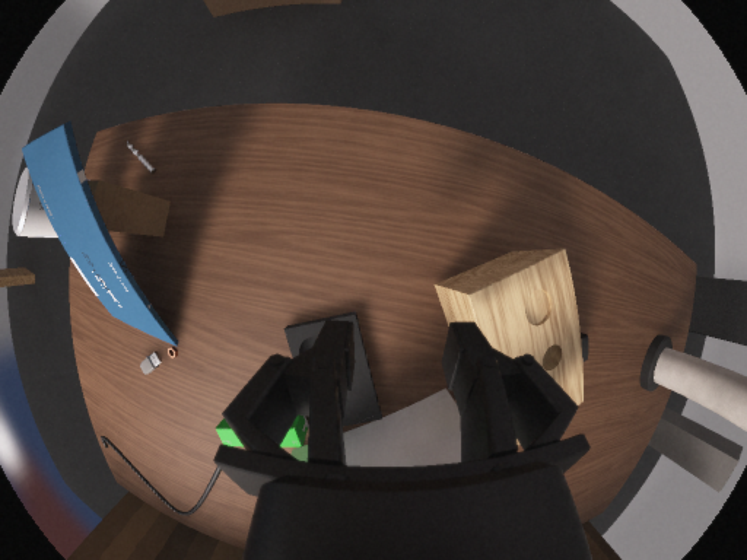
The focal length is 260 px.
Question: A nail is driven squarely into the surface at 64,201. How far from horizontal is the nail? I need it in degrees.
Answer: 46 degrees

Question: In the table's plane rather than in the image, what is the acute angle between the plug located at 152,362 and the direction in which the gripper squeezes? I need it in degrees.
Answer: 33 degrees

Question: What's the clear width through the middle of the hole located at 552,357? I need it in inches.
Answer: 0.7 inches

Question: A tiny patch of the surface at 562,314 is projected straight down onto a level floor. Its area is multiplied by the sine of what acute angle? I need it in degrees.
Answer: 90 degrees

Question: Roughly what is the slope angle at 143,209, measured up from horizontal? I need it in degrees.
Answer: 90 degrees

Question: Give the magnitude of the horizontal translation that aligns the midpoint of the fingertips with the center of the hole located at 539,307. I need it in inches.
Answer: 3.5 inches

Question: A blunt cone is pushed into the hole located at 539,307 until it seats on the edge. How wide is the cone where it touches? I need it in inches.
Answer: 0.9 inches

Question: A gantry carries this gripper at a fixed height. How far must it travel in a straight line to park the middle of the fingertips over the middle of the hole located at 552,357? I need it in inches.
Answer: 4.3 inches

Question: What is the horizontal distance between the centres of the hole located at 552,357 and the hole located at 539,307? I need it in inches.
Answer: 1.5 inches

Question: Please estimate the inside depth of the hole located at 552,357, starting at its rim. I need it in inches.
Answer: 0.4 inches

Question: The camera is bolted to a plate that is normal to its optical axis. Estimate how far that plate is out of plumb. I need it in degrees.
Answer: 86 degrees

